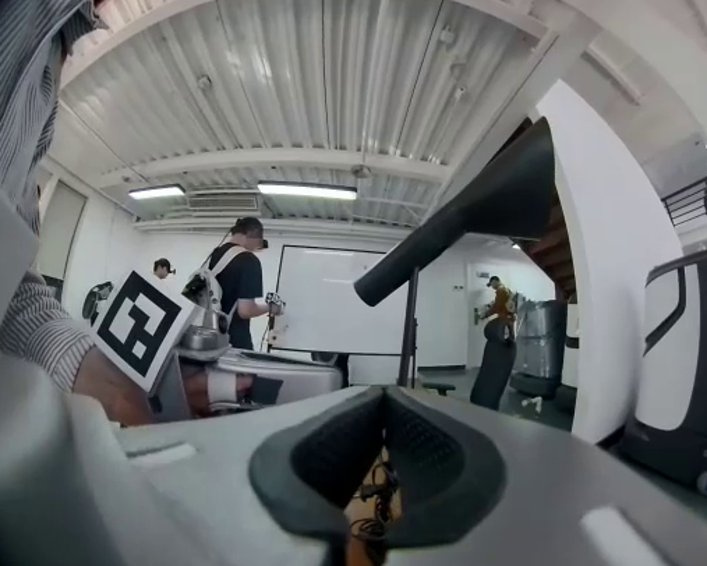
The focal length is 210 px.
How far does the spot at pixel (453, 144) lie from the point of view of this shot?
Approx. 1.82 m
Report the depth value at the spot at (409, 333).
Approx. 0.23 m
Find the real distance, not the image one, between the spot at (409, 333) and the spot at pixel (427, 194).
Approx. 2.99 m
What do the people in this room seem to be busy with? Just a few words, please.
Working with handheld gripper devices
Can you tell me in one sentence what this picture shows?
A wide-angle view from a gripper shows a white room with a corrugated ceiling, a whiteboard, a black tube-like object angled across the view, a striped sleeve and a black-and-white square marker on the left, and people standing in the background.
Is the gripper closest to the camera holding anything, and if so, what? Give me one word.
Nothing
